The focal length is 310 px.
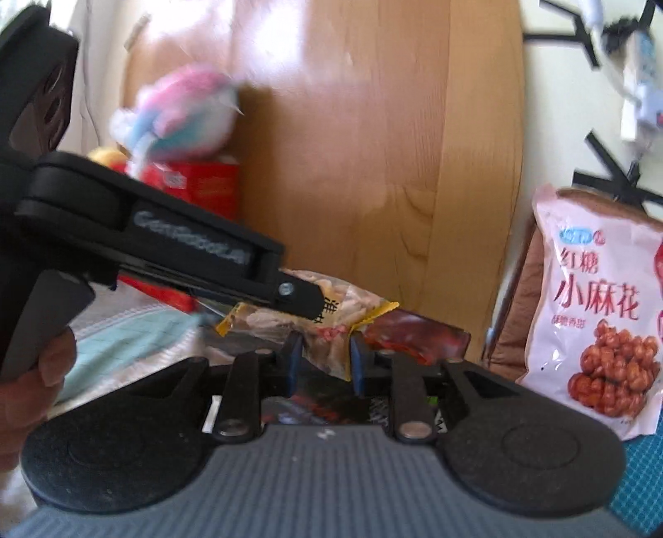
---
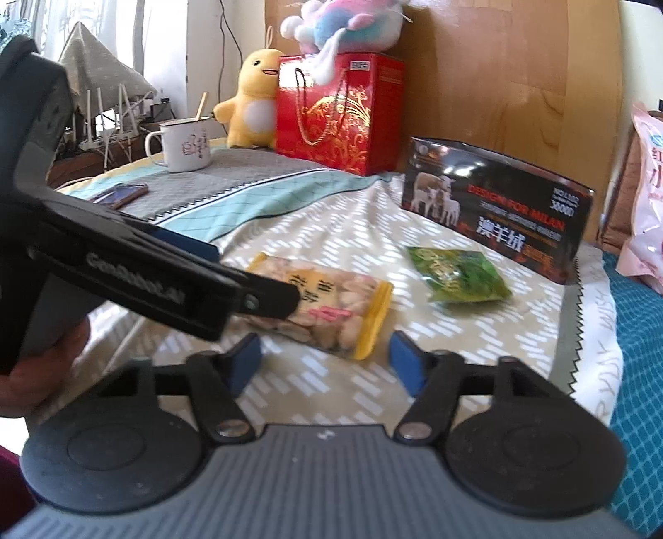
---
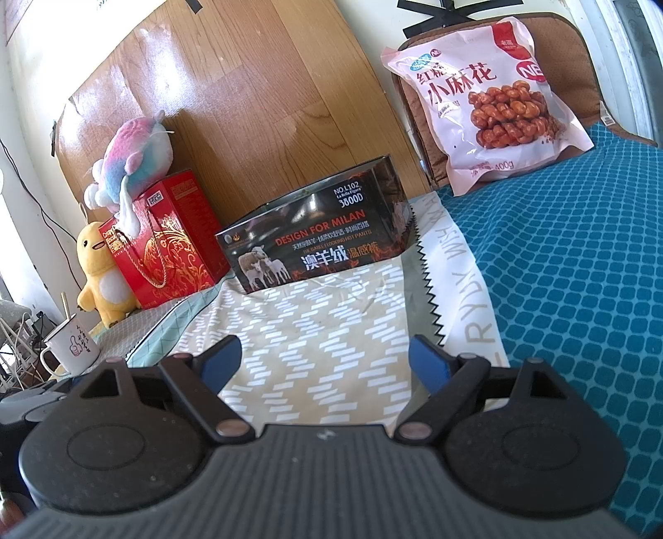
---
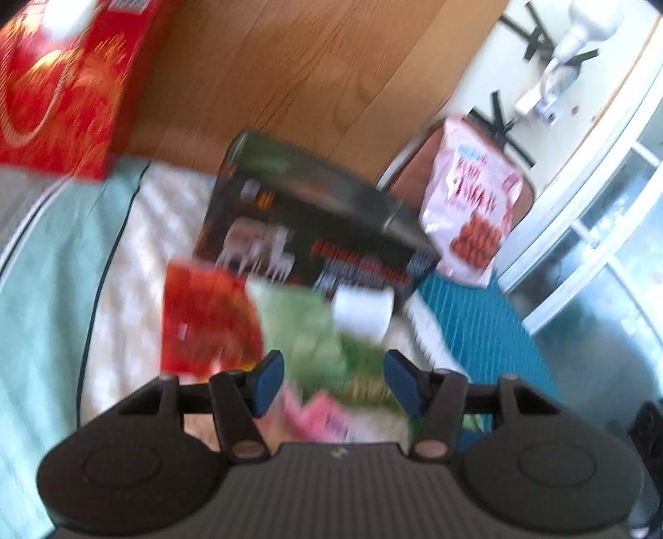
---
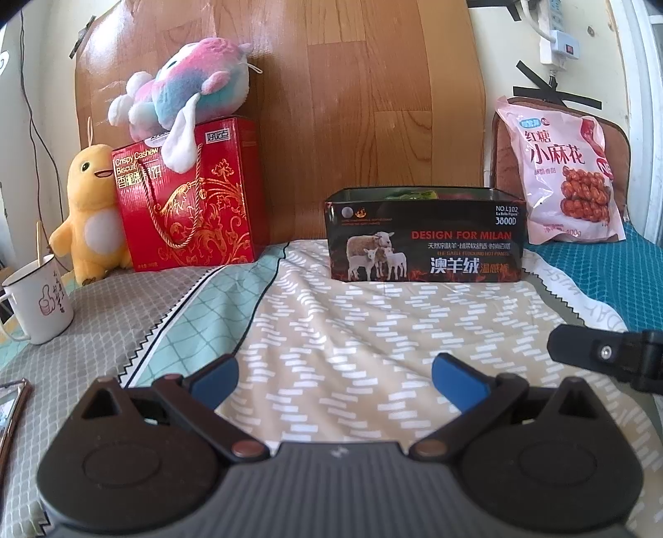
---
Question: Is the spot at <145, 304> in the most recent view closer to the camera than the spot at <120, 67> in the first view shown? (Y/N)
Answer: Y.

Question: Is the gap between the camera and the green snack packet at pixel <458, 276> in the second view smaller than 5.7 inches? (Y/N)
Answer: N.

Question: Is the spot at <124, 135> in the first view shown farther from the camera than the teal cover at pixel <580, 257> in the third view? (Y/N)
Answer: Y.

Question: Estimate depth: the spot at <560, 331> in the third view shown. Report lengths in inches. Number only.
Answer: 4.8

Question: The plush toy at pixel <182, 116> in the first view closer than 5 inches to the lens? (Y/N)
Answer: N.

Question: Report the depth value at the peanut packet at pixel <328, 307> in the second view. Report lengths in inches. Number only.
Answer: 6.6

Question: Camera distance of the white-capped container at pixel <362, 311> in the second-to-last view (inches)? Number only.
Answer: 9.7

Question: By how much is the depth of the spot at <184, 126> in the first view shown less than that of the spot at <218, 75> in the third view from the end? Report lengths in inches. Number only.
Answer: 4.7

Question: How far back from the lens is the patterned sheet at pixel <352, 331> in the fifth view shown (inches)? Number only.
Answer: 9.2

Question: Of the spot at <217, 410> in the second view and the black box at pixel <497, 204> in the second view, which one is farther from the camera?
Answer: black box at pixel <497, 204> in the second view

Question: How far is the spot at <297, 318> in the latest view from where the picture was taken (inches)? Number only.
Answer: 10.2

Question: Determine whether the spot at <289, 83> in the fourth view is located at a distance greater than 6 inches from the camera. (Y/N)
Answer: Y.

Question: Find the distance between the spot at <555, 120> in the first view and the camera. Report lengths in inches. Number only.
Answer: 9.6

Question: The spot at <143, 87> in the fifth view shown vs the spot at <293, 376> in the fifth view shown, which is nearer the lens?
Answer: spot at <293, 376> in the fifth view shown

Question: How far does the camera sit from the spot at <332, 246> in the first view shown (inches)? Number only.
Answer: 15.5

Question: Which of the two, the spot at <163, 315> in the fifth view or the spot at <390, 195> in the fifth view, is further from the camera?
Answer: spot at <390, 195> in the fifth view

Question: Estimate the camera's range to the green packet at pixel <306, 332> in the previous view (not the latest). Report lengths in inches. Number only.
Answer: 8.0

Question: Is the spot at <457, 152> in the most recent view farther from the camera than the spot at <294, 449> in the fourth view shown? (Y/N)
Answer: Y.

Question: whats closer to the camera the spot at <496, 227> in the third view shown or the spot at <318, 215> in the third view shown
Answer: spot at <496, 227> in the third view shown

